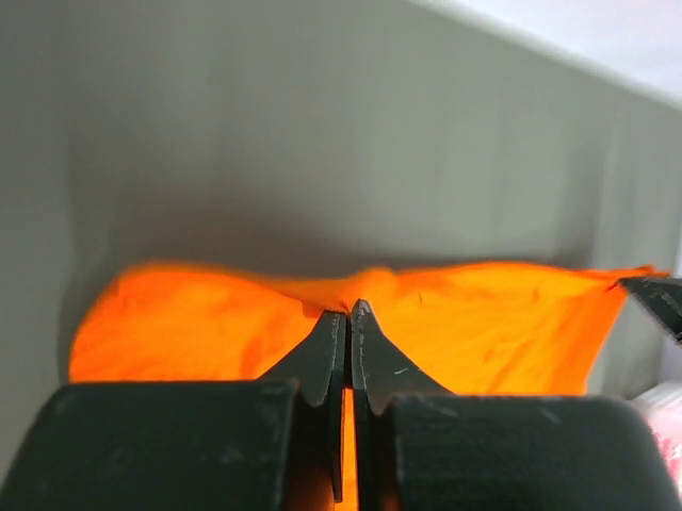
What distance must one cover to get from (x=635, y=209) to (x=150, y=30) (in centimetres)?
63.4

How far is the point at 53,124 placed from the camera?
0.21m

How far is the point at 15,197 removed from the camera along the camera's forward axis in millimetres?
203

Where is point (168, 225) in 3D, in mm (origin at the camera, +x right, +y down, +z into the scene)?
(-105, -18, 245)

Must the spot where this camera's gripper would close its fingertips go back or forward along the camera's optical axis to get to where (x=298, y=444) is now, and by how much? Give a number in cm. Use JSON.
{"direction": "back", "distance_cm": 10.5}

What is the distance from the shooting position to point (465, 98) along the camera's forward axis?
1.189 ft

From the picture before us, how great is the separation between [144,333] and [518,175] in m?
0.37

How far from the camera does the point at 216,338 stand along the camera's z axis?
0.847 feet

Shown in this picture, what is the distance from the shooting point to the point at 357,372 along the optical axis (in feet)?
0.28

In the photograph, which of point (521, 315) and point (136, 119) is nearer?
point (136, 119)

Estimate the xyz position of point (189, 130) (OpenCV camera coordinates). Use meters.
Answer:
(-0.092, -0.074, 0.243)

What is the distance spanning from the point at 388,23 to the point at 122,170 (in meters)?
0.21

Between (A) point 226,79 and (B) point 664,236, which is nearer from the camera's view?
(A) point 226,79

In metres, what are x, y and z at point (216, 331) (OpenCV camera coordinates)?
(-0.080, 0.047, 0.257)

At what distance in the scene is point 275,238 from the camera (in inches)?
11.21

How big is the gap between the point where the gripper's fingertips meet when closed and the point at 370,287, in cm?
17.8

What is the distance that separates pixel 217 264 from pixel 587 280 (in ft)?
1.33

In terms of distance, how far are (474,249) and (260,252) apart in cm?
21.8

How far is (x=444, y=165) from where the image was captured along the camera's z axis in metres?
0.36

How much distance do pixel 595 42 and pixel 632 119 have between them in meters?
0.20

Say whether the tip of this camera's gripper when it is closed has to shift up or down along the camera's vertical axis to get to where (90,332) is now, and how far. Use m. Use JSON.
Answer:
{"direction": "down", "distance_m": 0.023}

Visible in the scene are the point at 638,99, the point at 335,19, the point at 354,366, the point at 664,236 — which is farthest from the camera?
the point at 664,236

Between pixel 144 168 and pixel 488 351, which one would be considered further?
pixel 488 351

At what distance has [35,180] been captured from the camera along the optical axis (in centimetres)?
20.7

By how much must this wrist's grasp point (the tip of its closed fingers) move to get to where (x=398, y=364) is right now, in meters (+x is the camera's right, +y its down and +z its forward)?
(0.010, 0.004, -0.062)

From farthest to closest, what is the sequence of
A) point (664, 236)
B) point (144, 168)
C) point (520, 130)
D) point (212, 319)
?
point (664, 236) → point (520, 130) → point (212, 319) → point (144, 168)

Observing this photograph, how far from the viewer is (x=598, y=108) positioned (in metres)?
0.49
